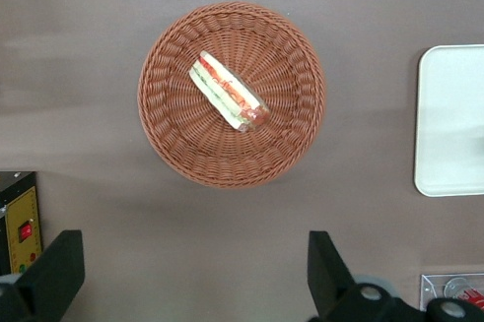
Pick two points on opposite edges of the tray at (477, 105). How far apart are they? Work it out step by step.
Real size ≈ 25.5 cm
Endpoints: (477, 44), (477, 194)
Size in the image = 194 − 44 = 150 px
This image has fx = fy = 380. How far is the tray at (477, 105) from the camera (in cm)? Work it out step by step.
Distance from the camera = focal length × real size / size in the image = 380 × 25.5 / 150 = 64.6 cm
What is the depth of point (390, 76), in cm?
62.2
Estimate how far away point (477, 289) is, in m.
0.684
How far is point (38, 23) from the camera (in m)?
0.600
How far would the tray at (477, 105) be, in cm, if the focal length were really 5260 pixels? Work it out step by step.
Distance from the camera = focal length × real size / size in the image = 5260 × 25.5 / 150 = 894.2 cm
